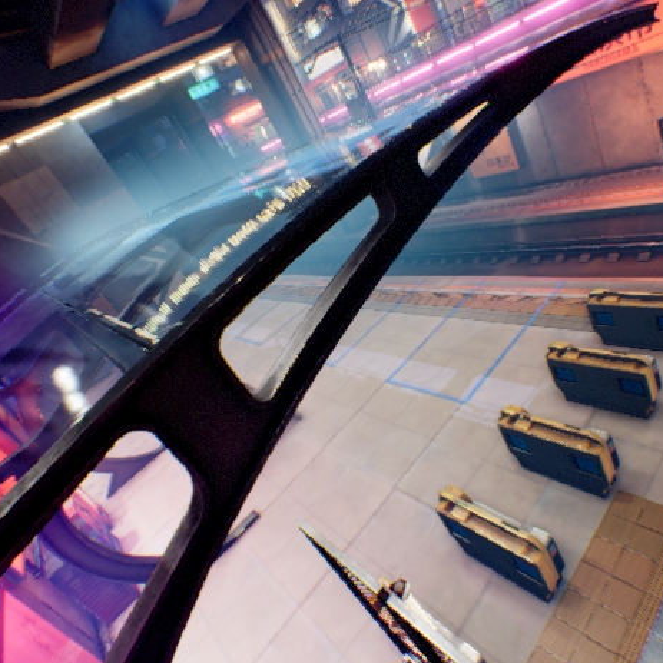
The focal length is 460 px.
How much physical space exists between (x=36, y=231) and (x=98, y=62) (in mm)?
12406

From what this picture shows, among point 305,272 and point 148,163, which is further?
point 148,163

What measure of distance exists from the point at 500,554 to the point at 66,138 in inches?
1266

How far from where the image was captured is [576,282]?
13365 mm

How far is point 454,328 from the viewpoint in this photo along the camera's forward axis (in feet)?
47.9

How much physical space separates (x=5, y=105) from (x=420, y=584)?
74.3 feet

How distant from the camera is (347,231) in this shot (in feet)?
97.8

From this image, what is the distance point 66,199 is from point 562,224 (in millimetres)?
28033

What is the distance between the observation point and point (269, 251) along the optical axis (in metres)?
3.78

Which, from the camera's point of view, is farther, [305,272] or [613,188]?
[305,272]

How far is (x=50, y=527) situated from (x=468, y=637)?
809 cm

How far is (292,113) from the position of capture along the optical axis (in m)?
26.3

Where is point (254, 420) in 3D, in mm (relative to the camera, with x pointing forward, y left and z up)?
(3917, 631, -732)

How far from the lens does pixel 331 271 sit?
29.5m

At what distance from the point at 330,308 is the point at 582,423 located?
772cm

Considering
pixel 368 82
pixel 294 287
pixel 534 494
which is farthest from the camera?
pixel 368 82

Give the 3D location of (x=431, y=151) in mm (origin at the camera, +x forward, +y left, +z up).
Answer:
(22799, -5193, 9287)

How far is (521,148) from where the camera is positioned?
1985 centimetres

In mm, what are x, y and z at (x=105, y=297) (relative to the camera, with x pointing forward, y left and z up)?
(29830, 14147, 2239)

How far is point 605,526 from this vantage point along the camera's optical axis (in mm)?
7557

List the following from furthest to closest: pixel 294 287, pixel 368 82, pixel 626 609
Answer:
pixel 368 82
pixel 294 287
pixel 626 609

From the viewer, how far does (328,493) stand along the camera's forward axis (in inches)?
455

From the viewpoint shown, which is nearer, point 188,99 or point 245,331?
point 245,331
